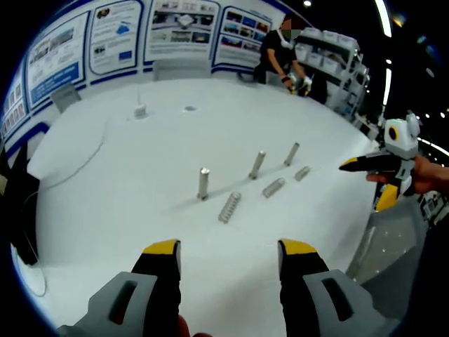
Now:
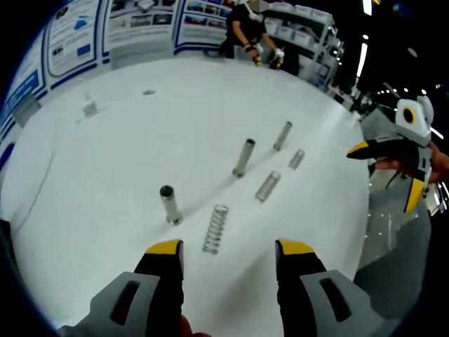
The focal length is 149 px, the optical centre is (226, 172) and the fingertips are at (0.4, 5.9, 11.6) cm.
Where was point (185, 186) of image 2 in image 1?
[213, 178]
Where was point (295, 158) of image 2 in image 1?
[300, 172]
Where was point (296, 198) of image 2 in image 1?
[295, 200]
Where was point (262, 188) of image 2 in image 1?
[268, 188]
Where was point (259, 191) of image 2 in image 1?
[265, 189]
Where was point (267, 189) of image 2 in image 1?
[272, 190]
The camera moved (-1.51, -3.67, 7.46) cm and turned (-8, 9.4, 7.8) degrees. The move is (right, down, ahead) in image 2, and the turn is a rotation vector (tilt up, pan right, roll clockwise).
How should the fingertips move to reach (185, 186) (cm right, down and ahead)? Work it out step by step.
In image 1: (213, 178)
Lens distortion: small
With the camera's turn undone = (213, 178) rotated by (8, -9.4, -7.8) degrees = (187, 161)
Shift in y = 161 - 186 = -25 px
Pixels from centre = 161 - 172 = -11 px
Depth = (focal length · move down - pixels from centre · move ahead) / shift = (149 · (-3.67) - (-11) · 7.46) / (-25) = (-546.83 - (-82.06)) / (-25) = -464.77 / (-25) = 18.6 cm
Right of the camera ≈ -5.3 cm
Down from the camera ≈ 1.8 cm
Offset = (right, down, depth) - fingertips = (-5.3, 1.8, 18.6) - (0.4, 5.9, 11.6) = (-5.7, -4.1, 7.0) cm
Between the fingers? no
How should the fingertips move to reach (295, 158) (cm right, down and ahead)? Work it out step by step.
In image 1: (300, 172)
Lens distortion: too large to triangulate
Depth ≈ 24.6 cm
Right of the camera ≈ 12.3 cm
Down from the camera ≈ -2.4 cm
Offset = (right, down, depth) - fingertips = (12.3, -2.4, 24.6) - (0.4, 5.9, 11.6) = (11.9, -8.3, 13.0) cm
Between the fingers? no
